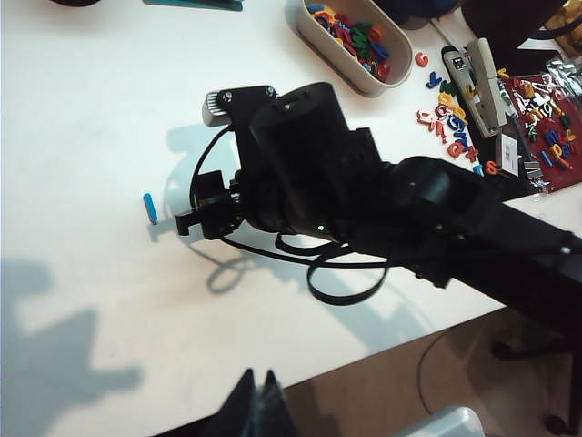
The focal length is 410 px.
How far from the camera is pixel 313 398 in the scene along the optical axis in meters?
1.321

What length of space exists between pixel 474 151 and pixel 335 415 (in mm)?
1006

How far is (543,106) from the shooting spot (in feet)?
2.572

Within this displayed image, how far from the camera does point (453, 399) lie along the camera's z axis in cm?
154.3

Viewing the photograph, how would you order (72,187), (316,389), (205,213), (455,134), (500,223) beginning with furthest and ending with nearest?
(316,389), (455,134), (72,187), (205,213), (500,223)

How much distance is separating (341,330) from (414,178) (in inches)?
11.62

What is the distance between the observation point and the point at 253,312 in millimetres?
461

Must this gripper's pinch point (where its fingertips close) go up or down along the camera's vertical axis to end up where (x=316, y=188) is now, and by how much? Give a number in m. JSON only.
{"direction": "up", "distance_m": 0.058}

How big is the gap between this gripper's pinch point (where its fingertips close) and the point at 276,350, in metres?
0.383

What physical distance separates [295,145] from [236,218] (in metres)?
0.139

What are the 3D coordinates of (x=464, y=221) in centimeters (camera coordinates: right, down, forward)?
(9.4, 0.1, 23.6)

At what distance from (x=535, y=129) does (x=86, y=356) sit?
783 millimetres

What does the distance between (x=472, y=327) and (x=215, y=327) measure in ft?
4.896

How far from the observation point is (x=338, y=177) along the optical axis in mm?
263

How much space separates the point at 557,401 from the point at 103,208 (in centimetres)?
202.8

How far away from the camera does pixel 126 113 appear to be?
1.494ft

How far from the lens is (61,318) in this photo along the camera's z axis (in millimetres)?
383

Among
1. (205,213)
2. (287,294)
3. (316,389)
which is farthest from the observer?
(316,389)

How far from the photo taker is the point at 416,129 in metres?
0.642

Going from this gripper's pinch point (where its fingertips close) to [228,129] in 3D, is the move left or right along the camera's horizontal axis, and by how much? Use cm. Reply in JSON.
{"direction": "left", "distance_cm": 5.2}

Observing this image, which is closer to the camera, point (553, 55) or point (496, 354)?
point (553, 55)

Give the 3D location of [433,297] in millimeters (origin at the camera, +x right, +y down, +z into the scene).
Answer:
(187, 108, 574)

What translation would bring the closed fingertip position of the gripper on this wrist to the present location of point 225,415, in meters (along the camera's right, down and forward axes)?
(-0.005, 0.000, -0.015)

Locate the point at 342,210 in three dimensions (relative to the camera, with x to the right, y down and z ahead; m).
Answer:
(0.029, -0.006, 0.272)

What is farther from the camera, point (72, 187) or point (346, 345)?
point (346, 345)

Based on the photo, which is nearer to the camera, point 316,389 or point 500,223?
point 500,223

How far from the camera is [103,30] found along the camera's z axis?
18.40 inches
